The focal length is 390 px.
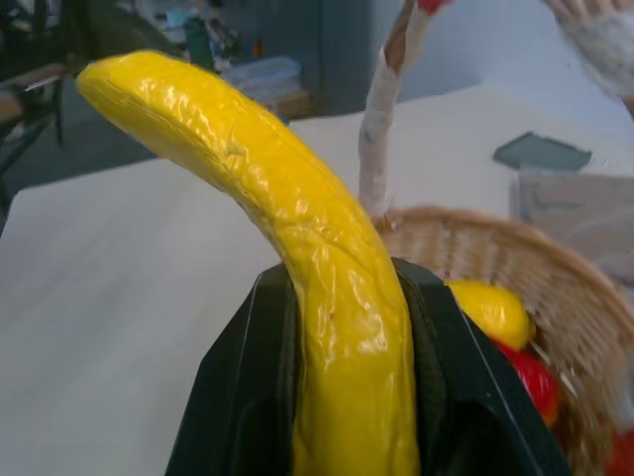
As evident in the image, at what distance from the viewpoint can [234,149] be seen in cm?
7.7

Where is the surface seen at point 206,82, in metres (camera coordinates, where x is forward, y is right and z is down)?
(0.086, -0.023, -0.034)

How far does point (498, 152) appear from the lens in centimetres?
56.9

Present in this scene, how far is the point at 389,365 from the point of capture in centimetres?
6.1

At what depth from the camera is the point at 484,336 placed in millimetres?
63

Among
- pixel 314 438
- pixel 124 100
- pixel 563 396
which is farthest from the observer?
pixel 563 396

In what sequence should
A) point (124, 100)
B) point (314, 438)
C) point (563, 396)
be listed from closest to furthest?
1. point (314, 438)
2. point (124, 100)
3. point (563, 396)

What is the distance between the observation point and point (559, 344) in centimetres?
25.0

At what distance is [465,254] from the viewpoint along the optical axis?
277 millimetres

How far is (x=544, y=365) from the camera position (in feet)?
0.82

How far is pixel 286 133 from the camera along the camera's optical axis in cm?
8.3

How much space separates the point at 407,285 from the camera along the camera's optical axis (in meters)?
0.08

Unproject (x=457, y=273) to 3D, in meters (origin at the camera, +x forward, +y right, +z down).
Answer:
(0.285, 0.106, 0.026)

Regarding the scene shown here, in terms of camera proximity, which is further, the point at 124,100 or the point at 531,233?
the point at 531,233

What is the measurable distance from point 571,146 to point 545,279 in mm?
420

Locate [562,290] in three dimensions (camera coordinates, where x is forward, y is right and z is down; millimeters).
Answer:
(244, 157, 33)

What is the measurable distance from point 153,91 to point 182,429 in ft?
0.21

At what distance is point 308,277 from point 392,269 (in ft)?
0.06

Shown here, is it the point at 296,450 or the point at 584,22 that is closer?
the point at 296,450

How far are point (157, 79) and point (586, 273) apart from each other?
0.822 ft

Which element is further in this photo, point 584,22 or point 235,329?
point 584,22

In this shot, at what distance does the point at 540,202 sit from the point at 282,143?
0.47 meters

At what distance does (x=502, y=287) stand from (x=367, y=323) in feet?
0.81
